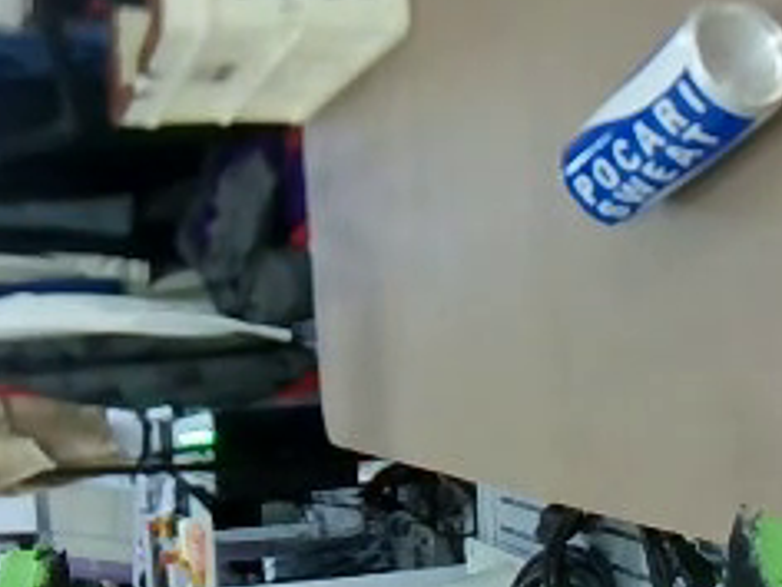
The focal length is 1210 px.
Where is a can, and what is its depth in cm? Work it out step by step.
Location: (724, 74)
Edges: (637, 72), (722, 157)
Size in the image = sqrt((722 - 637)^2 + (157 - 72)^2) = 120 px
True size ≈ 5.1 cm
Depth = focal length * true size / size in the image = 1210 * 5.1 / 120 = 51.4 cm
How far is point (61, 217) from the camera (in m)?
2.10
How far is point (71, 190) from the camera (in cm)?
212.1
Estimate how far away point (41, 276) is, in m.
2.05
